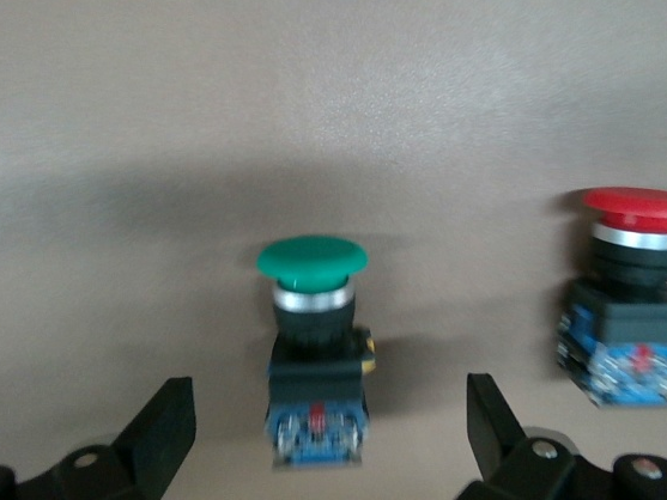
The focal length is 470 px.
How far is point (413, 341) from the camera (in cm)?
18.7
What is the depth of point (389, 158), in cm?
17.5
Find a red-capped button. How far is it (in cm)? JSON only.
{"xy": [636, 209], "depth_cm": 15.6}
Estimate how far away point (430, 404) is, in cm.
19.1
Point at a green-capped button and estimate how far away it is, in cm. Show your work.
Location: (311, 263)
Edge pixels: (258, 264), (365, 264)
Size in the image = 365 − 258 = 107 px
Actual size ≈ 3.7 cm
Depth = focal length × actual size / size in the image = 470 × 3.7 / 107 = 16.3 cm
